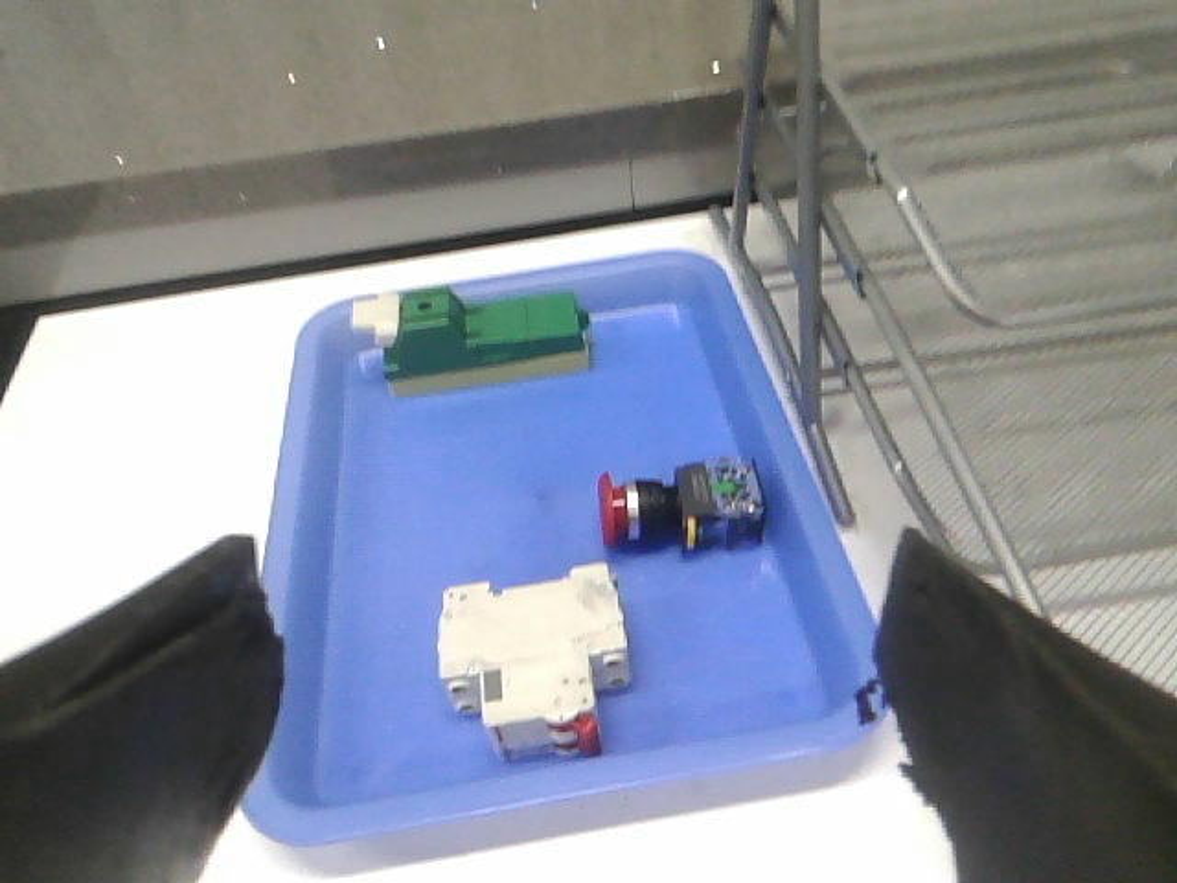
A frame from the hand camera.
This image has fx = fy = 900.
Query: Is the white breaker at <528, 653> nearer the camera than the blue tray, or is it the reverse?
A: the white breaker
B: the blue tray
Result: A: the white breaker
